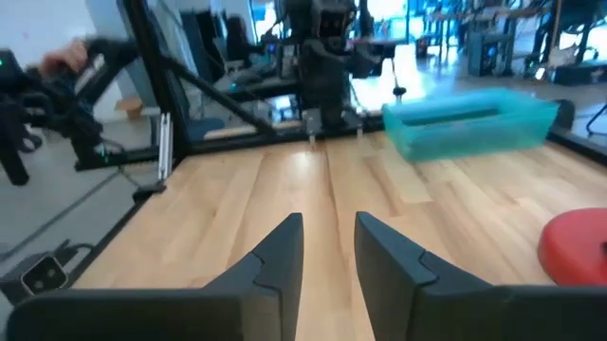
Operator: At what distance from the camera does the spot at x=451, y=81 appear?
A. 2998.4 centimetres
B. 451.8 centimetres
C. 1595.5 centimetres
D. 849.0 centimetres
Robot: B.
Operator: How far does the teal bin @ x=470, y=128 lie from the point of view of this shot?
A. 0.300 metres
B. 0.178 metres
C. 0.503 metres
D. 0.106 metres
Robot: C.
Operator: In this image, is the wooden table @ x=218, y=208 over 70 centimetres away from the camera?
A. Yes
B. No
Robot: B.
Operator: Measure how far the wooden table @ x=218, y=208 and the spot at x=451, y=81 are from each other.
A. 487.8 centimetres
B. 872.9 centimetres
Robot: A.
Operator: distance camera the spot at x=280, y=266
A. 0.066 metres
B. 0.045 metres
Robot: A.
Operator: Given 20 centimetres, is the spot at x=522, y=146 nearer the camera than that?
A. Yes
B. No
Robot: B.
